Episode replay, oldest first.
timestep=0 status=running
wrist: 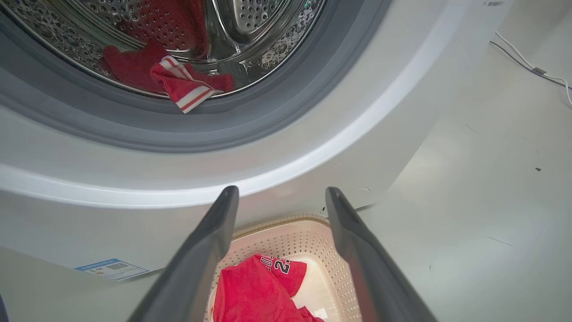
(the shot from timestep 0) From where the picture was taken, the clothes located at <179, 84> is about 23.0 cm away.
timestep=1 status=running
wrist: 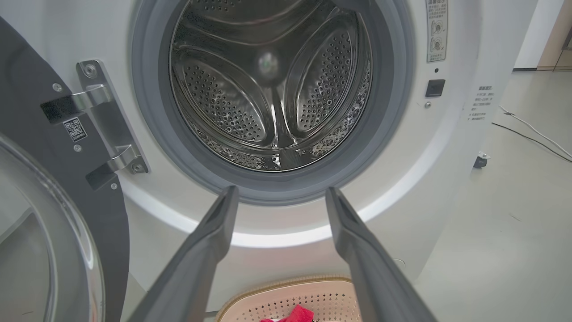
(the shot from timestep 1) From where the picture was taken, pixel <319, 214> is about 31.6 cm away.
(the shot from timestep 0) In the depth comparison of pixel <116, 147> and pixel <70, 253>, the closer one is pixel <116, 147>.
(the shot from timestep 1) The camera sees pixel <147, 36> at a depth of 20.1 cm.
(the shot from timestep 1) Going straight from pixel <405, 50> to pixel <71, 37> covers 32.9 cm.
